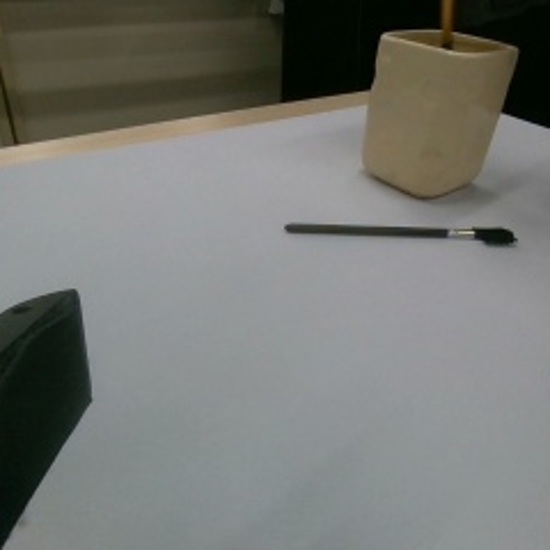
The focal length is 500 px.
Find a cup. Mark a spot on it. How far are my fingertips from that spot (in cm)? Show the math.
Where the fingertips would meet: at (316, 304), depth ≈ 11.2 cm
Cup: at (441, 85), depth ≈ 33.9 cm
Forward = object depth - fingertip depth = 33.9 - 11.2 = 22.7 cm
Right of the fingertips ≈ 10.8 cm
Down from the fingertips ≈ -13.6 cm
Total distance = √(forward² + right² + down²) = √(22.7² + 10.8² + (-13.6)²) = 28.6 cm
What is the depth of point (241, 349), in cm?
24.0
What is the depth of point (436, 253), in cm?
32.7
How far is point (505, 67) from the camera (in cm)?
35.2
